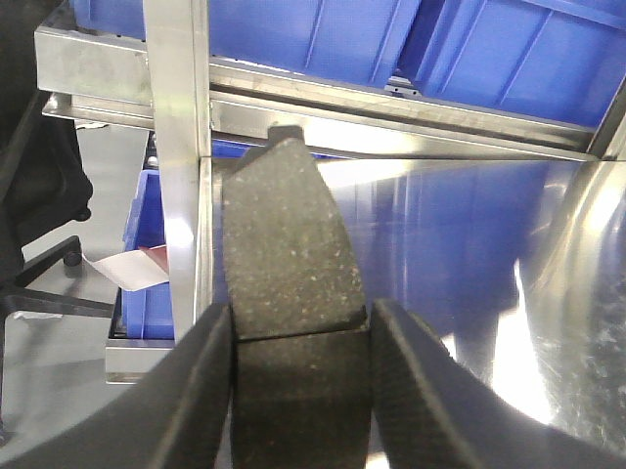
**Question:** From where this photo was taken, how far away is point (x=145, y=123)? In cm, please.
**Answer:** 61.7 centimeters

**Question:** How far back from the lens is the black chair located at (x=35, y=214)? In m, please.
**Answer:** 0.965 meters

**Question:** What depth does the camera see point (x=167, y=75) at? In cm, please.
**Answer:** 52.9 centimeters

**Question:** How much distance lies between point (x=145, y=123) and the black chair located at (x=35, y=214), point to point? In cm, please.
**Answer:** 49.3 centimeters

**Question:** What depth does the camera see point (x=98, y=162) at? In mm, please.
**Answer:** 1995 millimeters

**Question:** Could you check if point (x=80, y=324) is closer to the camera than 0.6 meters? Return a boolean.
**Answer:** False

